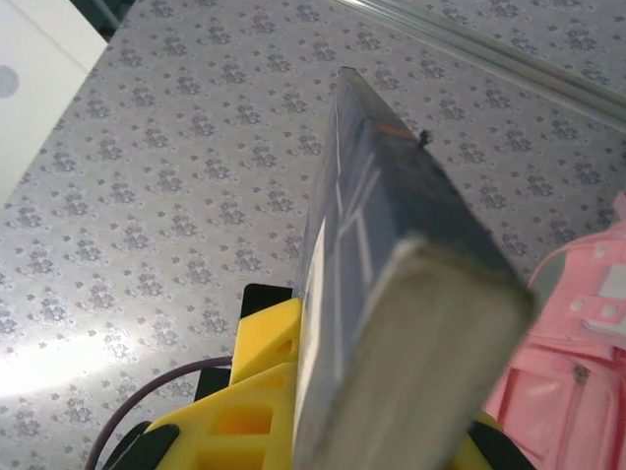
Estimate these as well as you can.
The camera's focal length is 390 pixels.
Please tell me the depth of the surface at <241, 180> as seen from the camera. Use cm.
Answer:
Approx. 67.8 cm
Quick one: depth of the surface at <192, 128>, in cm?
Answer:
Approx. 69.8 cm
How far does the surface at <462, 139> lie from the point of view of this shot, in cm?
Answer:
Approx. 67.8 cm
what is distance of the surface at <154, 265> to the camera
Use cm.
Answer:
Approx. 66.0 cm
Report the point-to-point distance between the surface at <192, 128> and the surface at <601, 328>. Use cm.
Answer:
Approx. 65.6 cm
